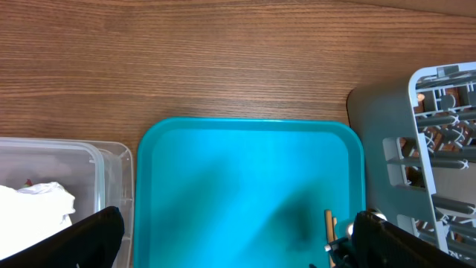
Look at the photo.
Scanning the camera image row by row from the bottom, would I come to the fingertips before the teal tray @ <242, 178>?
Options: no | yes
yes
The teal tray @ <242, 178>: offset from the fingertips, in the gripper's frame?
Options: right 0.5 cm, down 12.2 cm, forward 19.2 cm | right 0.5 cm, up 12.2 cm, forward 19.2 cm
right 0.5 cm, down 12.2 cm, forward 19.2 cm
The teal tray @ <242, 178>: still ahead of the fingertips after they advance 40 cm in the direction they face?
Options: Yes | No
No
